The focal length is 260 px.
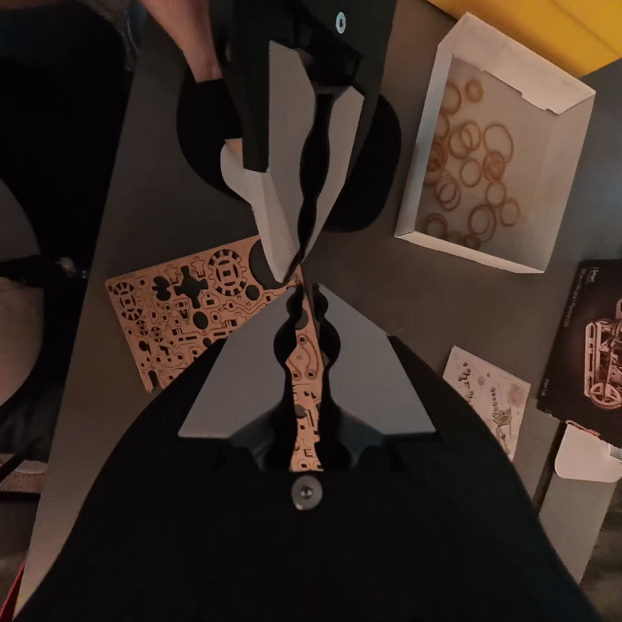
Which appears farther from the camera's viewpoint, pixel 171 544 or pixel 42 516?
pixel 42 516

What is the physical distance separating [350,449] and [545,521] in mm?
536

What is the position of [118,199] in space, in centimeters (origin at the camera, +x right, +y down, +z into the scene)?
(-15.0, -8.7, 20.4)

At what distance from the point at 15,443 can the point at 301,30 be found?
520mm

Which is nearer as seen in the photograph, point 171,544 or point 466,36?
point 171,544

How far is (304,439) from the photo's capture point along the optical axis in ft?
0.717

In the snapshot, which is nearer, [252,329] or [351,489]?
[351,489]

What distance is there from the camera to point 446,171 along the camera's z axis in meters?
0.270

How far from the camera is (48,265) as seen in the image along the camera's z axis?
27.3 centimetres

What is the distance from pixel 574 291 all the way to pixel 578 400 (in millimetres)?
135

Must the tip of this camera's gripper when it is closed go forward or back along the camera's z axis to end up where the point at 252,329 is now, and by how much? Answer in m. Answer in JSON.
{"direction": "back", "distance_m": 0.053}

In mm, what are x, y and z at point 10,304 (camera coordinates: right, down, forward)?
(-288, -6, 250)

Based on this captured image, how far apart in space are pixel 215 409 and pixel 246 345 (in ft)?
0.087

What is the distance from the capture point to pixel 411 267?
277mm

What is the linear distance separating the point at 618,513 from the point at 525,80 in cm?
277.3

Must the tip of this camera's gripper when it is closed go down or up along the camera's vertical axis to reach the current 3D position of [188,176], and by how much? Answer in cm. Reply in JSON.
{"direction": "up", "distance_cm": 9.7}

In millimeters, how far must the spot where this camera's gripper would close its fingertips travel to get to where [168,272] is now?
109

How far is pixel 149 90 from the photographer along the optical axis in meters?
0.200

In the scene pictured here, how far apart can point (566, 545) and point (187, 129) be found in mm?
734

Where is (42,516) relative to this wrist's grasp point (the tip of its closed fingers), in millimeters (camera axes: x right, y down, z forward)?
(-225, 186, 67)

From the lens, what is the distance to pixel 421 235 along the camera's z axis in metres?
0.238

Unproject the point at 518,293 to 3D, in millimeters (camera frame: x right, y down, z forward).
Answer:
(252, -21, 317)

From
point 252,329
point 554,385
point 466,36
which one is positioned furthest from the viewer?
point 554,385

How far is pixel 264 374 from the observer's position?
3.18 inches

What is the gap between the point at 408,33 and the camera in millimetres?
243

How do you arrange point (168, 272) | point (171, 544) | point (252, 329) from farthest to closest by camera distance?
point (168, 272), point (252, 329), point (171, 544)

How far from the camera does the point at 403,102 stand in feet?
0.822
